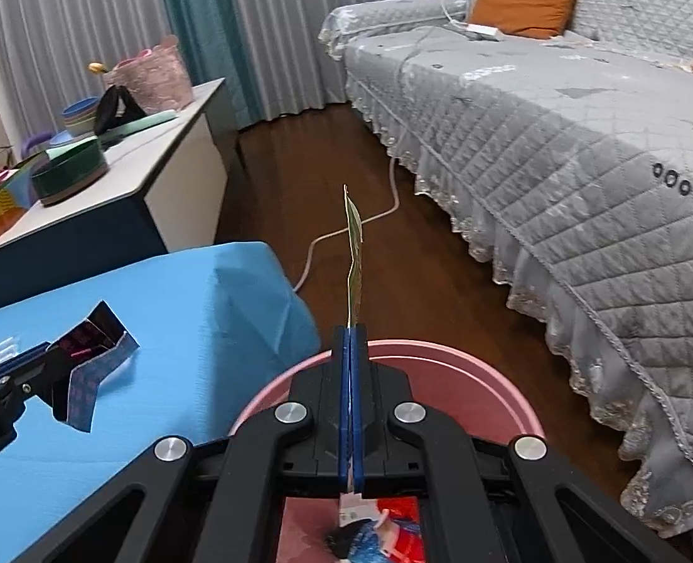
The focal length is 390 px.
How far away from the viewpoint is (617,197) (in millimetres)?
315

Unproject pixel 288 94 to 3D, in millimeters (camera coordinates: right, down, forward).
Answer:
(-342, -1080, 2039)

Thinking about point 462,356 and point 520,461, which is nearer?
point 520,461

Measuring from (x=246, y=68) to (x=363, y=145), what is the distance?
979mm

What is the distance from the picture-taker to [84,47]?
1545 millimetres

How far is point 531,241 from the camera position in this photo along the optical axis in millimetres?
518

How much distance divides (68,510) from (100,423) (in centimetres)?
9.1

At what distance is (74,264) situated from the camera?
1.501ft

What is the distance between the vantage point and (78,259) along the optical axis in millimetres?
455

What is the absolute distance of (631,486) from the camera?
33.0 centimetres

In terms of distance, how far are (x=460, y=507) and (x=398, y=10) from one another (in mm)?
1850

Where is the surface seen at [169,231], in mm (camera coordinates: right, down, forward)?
(-258, -68, 517)

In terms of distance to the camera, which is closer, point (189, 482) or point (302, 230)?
point (189, 482)

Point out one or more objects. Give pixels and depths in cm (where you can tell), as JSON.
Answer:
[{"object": "thin green packet", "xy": [354, 260]}, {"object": "blue table", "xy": [173, 334], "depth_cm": 35.1}]

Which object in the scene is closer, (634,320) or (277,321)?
(634,320)

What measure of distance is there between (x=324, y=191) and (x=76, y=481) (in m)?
1.138

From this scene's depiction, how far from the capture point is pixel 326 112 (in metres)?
2.016

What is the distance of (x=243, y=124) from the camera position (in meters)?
2.049
